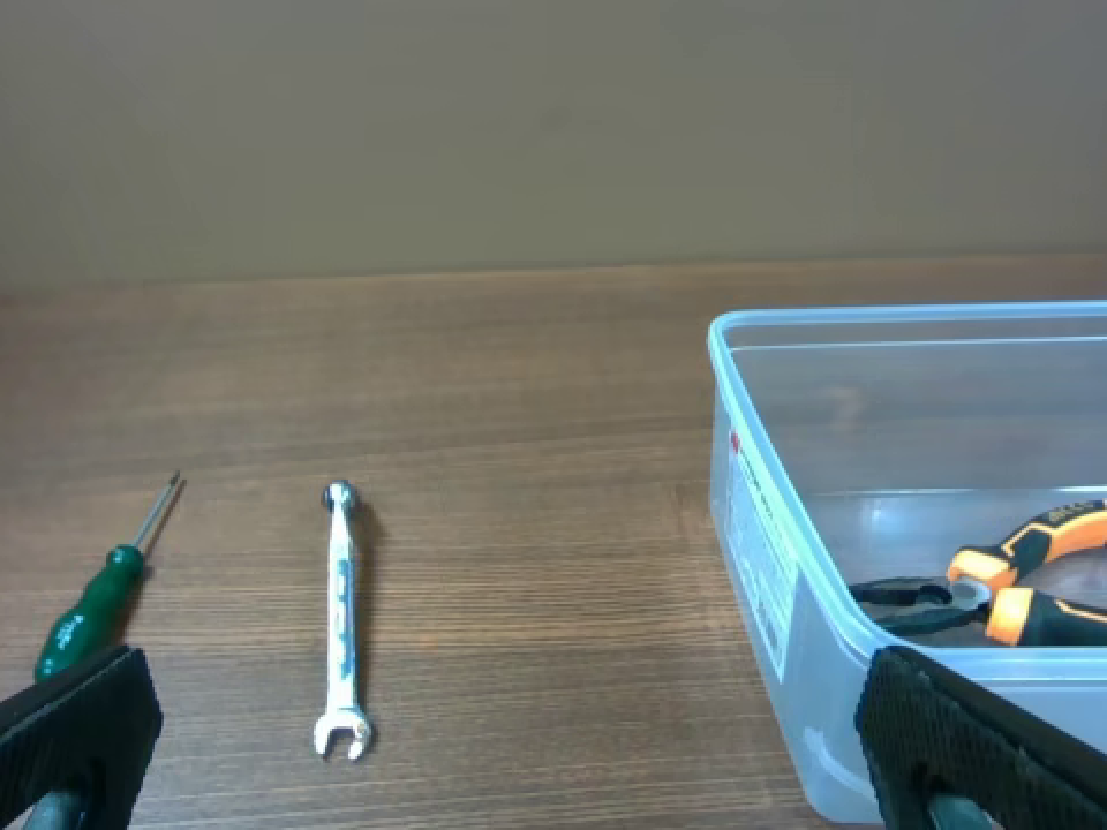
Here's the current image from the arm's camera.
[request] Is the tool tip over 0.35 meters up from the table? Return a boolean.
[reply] false
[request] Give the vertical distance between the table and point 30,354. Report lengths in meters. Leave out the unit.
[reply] 0.000
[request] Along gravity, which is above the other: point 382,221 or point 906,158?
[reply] point 906,158
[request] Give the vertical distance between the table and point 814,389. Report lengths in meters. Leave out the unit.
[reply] 0.065
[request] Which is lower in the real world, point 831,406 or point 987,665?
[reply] point 831,406
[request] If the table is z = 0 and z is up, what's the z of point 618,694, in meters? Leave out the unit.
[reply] 0.000
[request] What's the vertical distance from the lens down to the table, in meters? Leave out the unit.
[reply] 0.246
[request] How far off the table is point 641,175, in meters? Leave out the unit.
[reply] 0.070
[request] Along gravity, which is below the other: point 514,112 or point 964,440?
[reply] point 964,440
